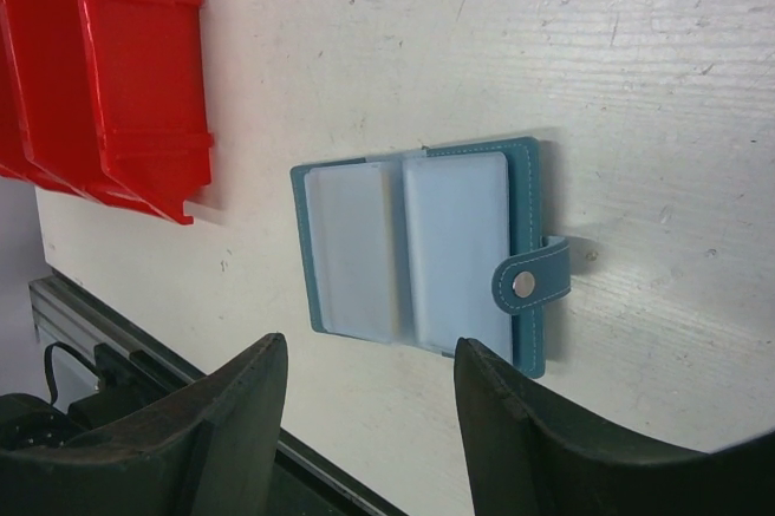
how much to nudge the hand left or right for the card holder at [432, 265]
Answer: The left/right gap between the gripper fingers and the card holder at [432, 265] measures 1.2 inches to the right.
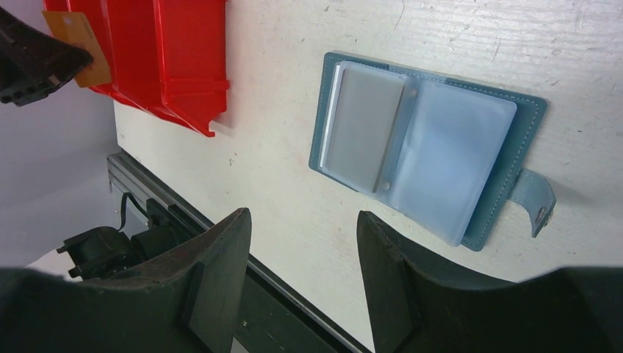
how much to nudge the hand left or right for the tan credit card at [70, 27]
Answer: The left/right gap between the gripper fingers and the tan credit card at [70, 27] measures 10.0 inches to the left.
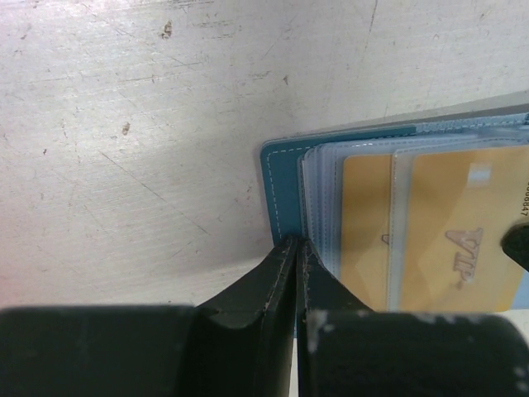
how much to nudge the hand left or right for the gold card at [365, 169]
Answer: The left/right gap between the gripper fingers and the gold card at [365, 169] measures 1.0 inches to the right.
